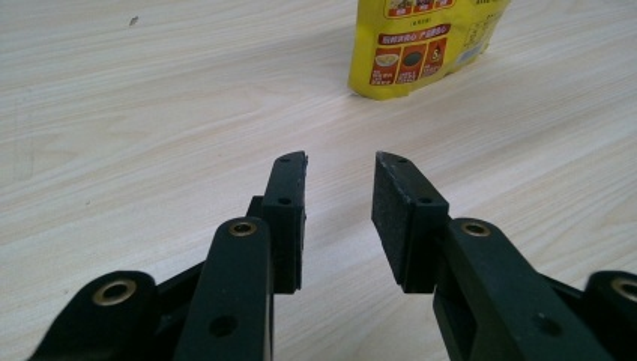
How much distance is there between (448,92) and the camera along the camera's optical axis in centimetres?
23.8

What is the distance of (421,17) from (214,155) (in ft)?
0.483

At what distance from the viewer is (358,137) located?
0.681ft

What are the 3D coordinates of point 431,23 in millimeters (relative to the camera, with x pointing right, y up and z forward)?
(70, 95, 197)

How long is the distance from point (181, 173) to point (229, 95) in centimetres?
7.1

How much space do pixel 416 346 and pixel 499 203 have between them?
0.310 ft

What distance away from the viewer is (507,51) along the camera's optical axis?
0.275 meters

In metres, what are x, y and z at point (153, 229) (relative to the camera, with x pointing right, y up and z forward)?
(-0.082, -0.025, 0.163)

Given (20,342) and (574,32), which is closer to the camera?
(20,342)

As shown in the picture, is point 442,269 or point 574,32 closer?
point 442,269

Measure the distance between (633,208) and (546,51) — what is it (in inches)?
6.24

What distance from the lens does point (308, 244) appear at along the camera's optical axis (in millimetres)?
162

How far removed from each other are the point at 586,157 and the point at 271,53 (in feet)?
0.759

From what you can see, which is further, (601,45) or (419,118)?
(601,45)

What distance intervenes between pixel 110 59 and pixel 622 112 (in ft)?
1.248

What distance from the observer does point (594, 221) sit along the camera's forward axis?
0.580 ft

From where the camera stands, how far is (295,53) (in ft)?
0.851

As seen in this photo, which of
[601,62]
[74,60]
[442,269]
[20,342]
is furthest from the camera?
[601,62]

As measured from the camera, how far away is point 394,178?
0.094 metres

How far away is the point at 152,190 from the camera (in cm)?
17.7

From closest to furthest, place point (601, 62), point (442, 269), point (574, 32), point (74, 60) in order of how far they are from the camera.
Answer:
point (442, 269)
point (74, 60)
point (601, 62)
point (574, 32)

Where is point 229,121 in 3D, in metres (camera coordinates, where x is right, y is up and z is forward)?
(-0.057, 0.038, 0.211)

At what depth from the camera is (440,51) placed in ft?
0.703
